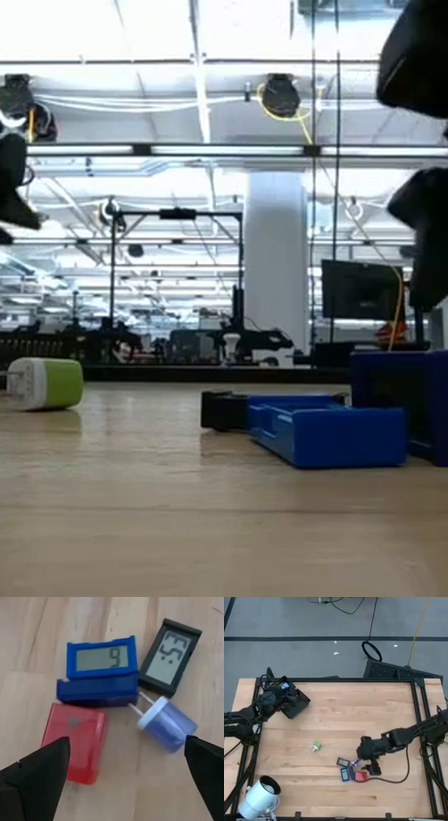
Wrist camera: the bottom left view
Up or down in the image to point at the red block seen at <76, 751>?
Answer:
down
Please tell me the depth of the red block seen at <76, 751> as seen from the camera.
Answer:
roughly 14.7 cm
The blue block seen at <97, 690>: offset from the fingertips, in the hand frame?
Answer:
1.8 cm to the left, 1.7 cm up, 5.0 cm forward
